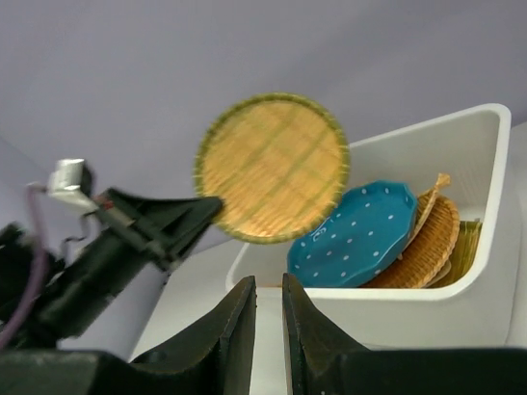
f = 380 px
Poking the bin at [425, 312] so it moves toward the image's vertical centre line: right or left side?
right
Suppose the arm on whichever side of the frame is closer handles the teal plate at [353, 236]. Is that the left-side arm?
no
